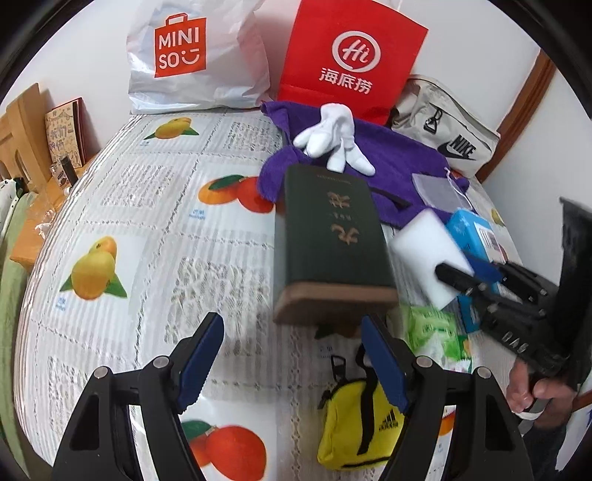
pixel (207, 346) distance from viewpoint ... 8.9 cm
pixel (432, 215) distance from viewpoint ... 17.5 cm
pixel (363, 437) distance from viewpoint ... 11.4 cm
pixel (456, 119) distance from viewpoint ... 33.7 cm
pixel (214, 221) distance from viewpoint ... 20.7 cm
